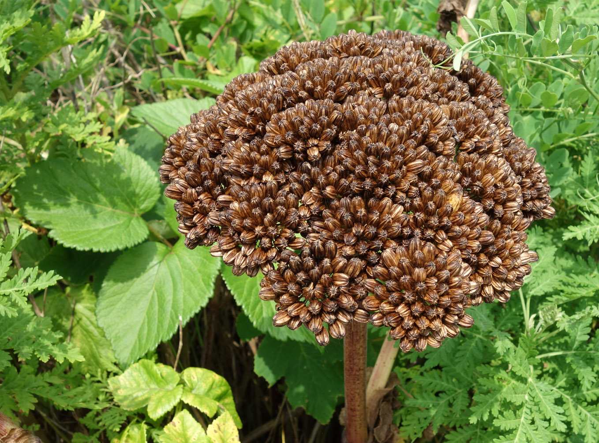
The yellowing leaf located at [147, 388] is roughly 4.1 centimetres across.
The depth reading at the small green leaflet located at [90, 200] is 40.5 centimetres.
